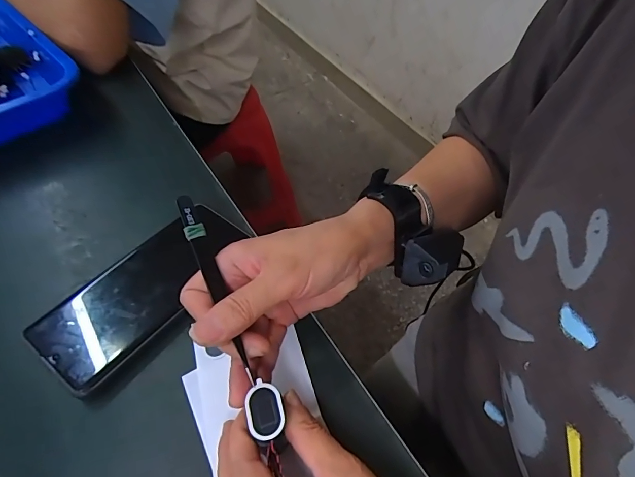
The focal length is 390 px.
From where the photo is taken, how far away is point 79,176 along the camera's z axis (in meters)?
0.403

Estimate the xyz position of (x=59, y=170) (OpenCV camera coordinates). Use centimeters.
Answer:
(-25.8, -6.9, 41.9)

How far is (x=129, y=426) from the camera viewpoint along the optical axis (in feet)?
0.873

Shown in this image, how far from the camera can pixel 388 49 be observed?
4.464 ft

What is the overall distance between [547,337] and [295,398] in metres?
0.159

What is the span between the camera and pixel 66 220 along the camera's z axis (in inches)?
14.55

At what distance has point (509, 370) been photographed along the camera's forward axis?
255 millimetres

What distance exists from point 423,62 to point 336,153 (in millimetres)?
461

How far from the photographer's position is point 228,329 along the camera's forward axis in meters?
0.227

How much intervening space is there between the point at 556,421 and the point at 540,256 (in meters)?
0.101

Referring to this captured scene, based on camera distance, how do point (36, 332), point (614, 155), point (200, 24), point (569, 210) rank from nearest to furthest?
point (614, 155), point (569, 210), point (36, 332), point (200, 24)

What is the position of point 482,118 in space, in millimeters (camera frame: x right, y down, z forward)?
(151, -109, 337)

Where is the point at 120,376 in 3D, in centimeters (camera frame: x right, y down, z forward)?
(-13.4, 9.5, 28.1)

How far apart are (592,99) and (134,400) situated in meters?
0.346

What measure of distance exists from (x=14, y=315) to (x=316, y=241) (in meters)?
0.248

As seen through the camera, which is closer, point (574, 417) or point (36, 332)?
point (574, 417)

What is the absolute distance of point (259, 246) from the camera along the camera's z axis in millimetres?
254

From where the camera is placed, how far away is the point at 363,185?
140.2cm

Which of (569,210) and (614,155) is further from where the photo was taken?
(569,210)

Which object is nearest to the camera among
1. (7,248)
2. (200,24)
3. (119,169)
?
(7,248)

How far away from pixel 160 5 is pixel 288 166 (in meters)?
0.815

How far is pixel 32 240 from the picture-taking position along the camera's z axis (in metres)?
0.360
